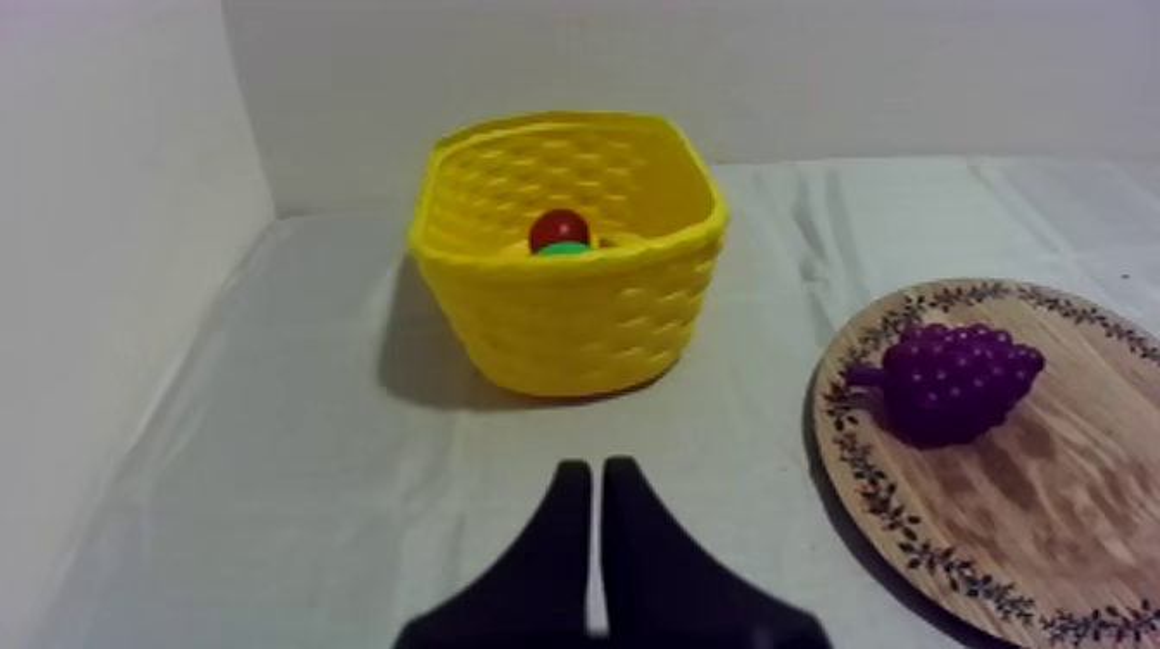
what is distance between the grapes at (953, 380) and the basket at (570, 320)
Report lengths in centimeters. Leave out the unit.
22.6
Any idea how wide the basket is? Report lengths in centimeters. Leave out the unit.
17.6
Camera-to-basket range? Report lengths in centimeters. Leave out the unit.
37.9
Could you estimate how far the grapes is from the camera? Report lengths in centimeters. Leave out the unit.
34.1
